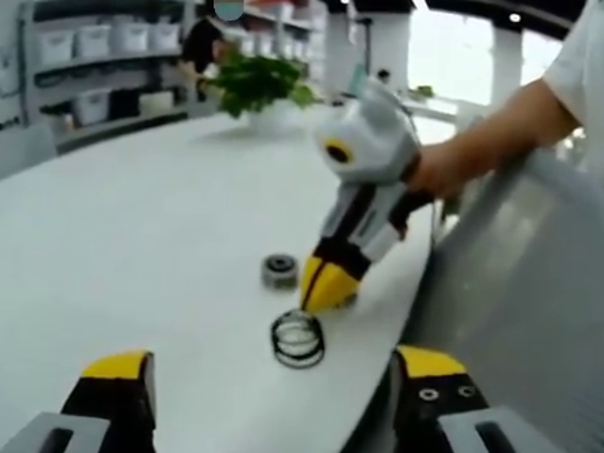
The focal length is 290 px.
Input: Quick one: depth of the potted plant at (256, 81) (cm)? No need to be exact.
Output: 81 centimetres
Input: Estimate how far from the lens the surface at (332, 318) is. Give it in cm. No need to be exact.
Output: 27 centimetres
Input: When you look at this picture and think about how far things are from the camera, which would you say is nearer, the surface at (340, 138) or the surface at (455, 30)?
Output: The surface at (340, 138)
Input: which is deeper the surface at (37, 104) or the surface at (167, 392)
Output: The surface at (37, 104)
